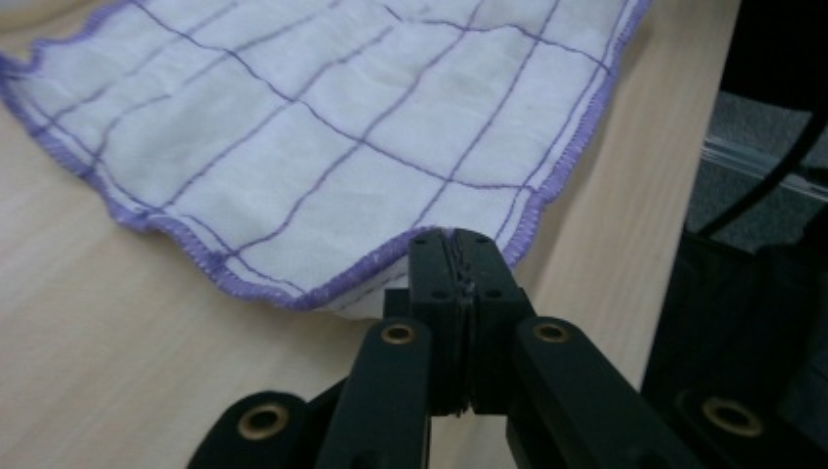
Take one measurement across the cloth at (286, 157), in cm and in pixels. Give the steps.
True size ≈ 22.6 cm
Edge pixels: (55, 157), (577, 157)
Size in the image = 577 - 55 = 522 px
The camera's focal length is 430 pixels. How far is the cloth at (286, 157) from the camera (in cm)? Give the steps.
Depth = focal length · true size / size in the image = 430 · 22.6 / 522 = 18.6 cm
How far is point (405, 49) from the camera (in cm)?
23.2
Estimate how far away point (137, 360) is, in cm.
13.4
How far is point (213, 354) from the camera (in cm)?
13.6
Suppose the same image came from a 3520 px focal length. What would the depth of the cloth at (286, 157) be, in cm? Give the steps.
Depth = focal length · true size / size in the image = 3520 · 22.6 / 522 = 152.4 cm
